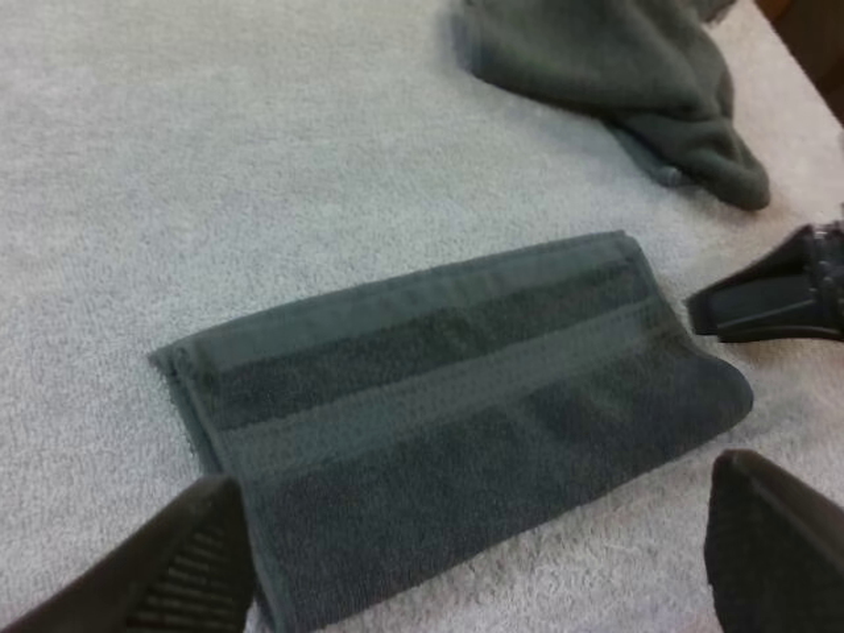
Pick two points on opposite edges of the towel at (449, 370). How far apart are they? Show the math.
True size: about 13.8 cm
Endpoints: (406, 275), (522, 530)
Size in the image = sqrt((522 - 406)^2 + (530 - 275)^2) = 280 px
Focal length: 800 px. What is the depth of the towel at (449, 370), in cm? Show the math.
Distance from the camera = focal length * true size / size in the image = 800 * 13.8 / 280 = 39.4 cm
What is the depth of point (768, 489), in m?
0.086
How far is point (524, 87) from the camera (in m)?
0.518
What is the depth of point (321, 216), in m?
0.410
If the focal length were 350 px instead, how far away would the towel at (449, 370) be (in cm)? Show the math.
Distance from the camera = focal length * true size / size in the image = 350 * 13.8 / 280 = 17.2 cm
